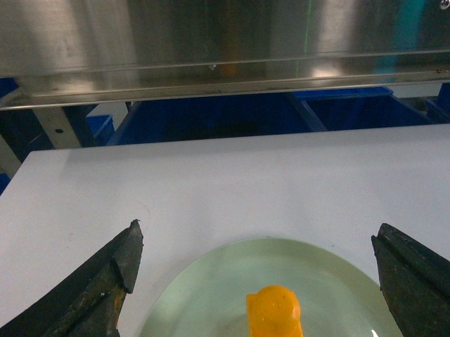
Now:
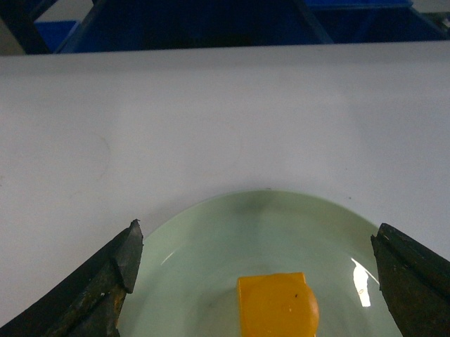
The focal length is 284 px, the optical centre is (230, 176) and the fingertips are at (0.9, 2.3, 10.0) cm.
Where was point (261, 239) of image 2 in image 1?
[264, 277]
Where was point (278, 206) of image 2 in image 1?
[277, 251]
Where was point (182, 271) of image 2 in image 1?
[204, 302]
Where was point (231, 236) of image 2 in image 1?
[241, 275]
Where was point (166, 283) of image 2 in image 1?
[192, 311]
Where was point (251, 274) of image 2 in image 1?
[254, 293]
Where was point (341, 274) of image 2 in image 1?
[331, 305]
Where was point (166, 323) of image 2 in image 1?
out of view
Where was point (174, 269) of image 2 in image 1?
[198, 301]
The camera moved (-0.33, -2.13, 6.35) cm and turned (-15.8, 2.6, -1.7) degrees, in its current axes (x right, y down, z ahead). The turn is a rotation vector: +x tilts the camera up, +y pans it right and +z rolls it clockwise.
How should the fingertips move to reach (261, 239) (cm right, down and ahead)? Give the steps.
Same point in image 1: (264, 277)
Lens distortion: small
Without the rotation = (264, 277) rotated by (15.8, -2.6, 1.7) degrees = (248, 195)
Parallax in y = 195 - 239 = -44 px
Pixels from centre = 195 - 176 = 19 px
Depth = (focal length * move down - pixels from centre * move ahead) / parallax = (284 * (-2.13) - 19 * 6.35) / (-44) = (-604.92 - 120.65) / (-44) = -725.57 / (-44) = 16.5 cm
Right of the camera = (x - centre x) * depth / focal length = (261 - 230) * 16.5 / 284 = 1.8 cm
Down from the camera = (y - centre y) * depth / focal length = (239 - 176) * 16.5 / 284 = 3.7 cm
From the fingertips = (right, down, depth) - fingertips = (1.8, 3.7, 16.5) - (0.9, 2.3, 10.0) = (0.9, 1.4, 6.5) cm
Between the fingers? no
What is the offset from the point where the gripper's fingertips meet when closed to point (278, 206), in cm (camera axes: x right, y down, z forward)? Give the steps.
Same point in image 1: (277, 251)
Lens distortion: small
Without the rotation = (277, 251) rotated by (15.8, -2.6, 1.7) degrees = (261, 172)
Parallax in y = 172 - 206 = -34 px
Pixels from centre = 172 - 176 = -4 px
Depth = (focal length * move down - pixels from centre * move ahead) / parallax = (284 * (-2.13) - (-4) * 6.35) / (-34) = (-604.92 - (-25.4)) / (-34) = -579.52 / (-34) = 17.0 cm
Right of the camera = (x - centre x) * depth / focal length = (278 - 230) * 17.0 / 284 = 2.9 cm
Down from the camera = (y - centre y) * depth / focal length = (206 - 176) * 17.0 / 284 = 1.8 cm
From the fingertips = (right, down, depth) - fingertips = (2.9, 1.8, 17.0) - (0.9, 2.3, 10.0) = (2.0, -0.5, 7.0) cm
Between the fingers? no
